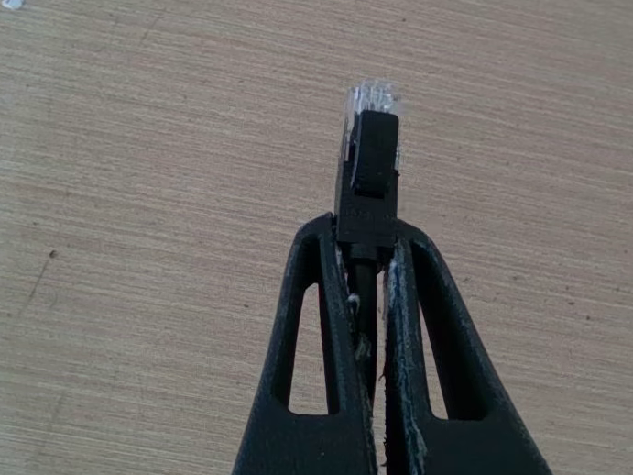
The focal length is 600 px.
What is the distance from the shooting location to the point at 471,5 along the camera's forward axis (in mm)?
299

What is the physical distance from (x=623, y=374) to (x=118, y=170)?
0.234m

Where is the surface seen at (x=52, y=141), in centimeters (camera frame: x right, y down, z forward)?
(-11.3, -4.1, 25.6)

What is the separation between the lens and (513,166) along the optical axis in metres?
0.279

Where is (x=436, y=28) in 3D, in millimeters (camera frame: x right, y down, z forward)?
(58, -101, 294)

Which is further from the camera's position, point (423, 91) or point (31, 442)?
point (423, 91)

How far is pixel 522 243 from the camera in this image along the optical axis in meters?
0.269

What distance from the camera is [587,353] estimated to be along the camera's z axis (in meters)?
0.257

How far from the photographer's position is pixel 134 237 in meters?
0.250

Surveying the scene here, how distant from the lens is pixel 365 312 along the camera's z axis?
0.110 meters

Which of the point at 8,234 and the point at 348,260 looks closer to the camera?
the point at 348,260

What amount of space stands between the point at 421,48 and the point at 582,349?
0.157m

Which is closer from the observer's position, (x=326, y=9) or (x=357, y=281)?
(x=357, y=281)

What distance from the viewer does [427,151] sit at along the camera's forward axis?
0.277 metres

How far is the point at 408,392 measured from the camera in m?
0.087

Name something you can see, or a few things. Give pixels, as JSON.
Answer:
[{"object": "ethernet cable", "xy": [368, 160]}]

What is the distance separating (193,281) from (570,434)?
0.170 metres

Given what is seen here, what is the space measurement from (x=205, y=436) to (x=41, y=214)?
0.115 meters
